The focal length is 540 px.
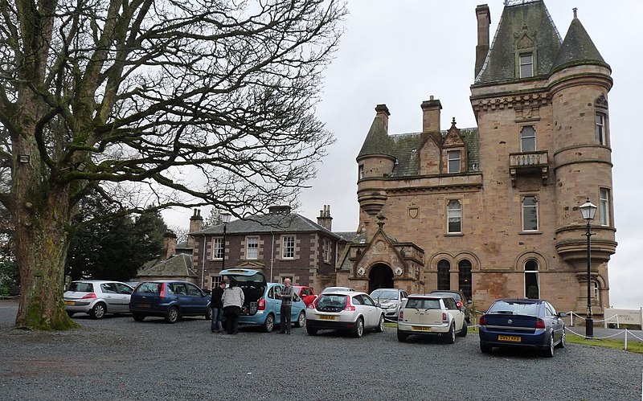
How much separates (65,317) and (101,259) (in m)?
27.1

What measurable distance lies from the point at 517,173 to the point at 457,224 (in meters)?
4.93

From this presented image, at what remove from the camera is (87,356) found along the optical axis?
11305 millimetres

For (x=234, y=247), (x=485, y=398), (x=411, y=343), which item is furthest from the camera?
(x=234, y=247)

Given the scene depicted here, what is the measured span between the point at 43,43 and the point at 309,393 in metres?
12.0

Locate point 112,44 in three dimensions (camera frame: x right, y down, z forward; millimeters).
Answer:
(-5710, -4252, 14609)

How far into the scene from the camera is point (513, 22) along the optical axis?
37.4 m

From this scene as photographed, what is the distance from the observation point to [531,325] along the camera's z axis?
1372 cm

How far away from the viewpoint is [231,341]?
15125 millimetres

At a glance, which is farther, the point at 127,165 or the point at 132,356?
the point at 127,165

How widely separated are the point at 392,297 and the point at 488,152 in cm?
1429

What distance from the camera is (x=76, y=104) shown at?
16.9 metres

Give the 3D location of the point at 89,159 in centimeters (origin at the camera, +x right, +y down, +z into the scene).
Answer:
(-764, -135, 1766)

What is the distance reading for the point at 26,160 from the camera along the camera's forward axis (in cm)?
1586

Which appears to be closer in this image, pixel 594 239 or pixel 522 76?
pixel 594 239

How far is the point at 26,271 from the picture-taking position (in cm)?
1537

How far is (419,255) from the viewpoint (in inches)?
1348

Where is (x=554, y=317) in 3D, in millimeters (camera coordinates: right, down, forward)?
(6813, 3401, 15633)

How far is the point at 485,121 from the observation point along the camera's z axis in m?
35.3

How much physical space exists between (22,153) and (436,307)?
13471 mm

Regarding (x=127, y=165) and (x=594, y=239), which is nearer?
(x=127, y=165)

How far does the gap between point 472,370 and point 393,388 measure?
10.6 feet

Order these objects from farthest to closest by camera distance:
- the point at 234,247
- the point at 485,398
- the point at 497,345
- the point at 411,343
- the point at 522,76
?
the point at 234,247
the point at 522,76
the point at 411,343
the point at 497,345
the point at 485,398
